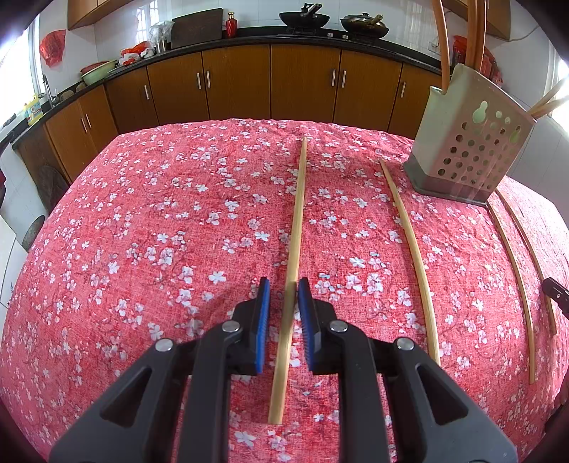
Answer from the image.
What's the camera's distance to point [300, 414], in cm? I'd say 8.4 centimeters.
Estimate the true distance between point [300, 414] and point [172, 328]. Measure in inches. That's roughly 3.5 inches.
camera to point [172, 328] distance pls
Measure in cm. Point [172, 328] sits about 11.1 centimeters away.
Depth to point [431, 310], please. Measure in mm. Depth: 116 millimeters.
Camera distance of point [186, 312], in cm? Point [186, 312] sits about 11.8 centimeters away.
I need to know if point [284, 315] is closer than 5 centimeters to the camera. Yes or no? No
